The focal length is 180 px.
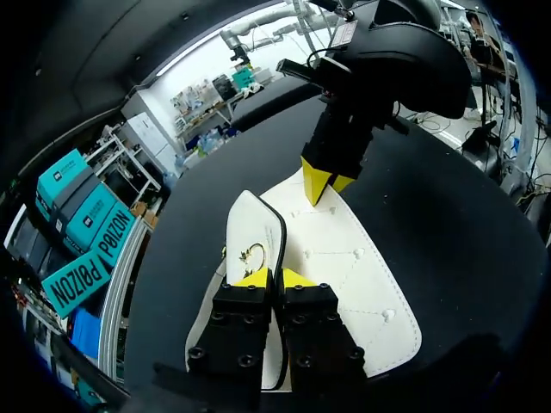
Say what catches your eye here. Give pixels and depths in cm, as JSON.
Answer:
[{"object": "white bag", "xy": [345, 257], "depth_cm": 11.3}]

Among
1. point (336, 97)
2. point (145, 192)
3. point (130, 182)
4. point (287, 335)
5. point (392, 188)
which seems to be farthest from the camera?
point (145, 192)

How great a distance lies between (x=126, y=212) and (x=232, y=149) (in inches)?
29.45

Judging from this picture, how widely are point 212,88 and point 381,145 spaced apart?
5.232 metres

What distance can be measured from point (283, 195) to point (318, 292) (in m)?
0.117

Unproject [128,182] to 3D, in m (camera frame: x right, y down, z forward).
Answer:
(-2.712, -0.407, 2.557)

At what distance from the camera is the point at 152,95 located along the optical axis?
3757 millimetres

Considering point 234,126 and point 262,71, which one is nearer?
point 234,126

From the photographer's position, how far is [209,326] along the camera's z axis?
6.2cm

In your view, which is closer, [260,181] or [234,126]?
[260,181]

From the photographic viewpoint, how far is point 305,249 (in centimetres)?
13.6

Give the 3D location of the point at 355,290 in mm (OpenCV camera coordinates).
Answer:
(50, 53, 97)

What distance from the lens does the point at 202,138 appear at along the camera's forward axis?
367.3 centimetres

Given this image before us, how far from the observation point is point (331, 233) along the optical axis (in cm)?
13.1

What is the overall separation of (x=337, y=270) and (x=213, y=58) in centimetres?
546.8

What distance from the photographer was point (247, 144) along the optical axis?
1.707 ft

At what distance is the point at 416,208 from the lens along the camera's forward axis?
151mm

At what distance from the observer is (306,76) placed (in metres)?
0.094
